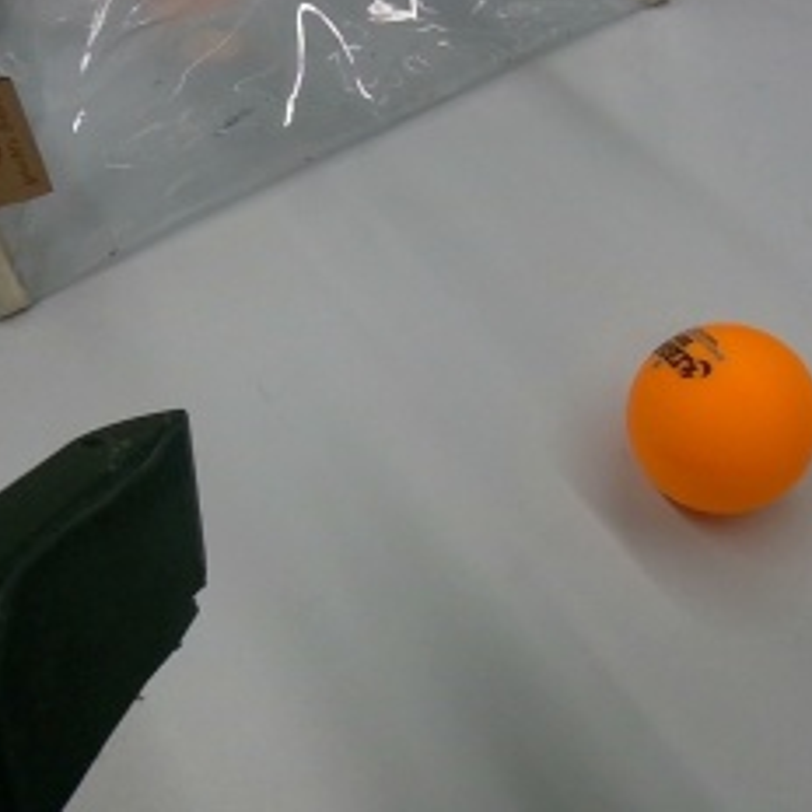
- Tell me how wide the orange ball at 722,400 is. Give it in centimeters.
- approx. 3.7 cm
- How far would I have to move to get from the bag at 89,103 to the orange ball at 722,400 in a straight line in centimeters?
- approx. 23.4 cm
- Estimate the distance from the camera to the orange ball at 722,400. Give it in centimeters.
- approx. 14.4 cm
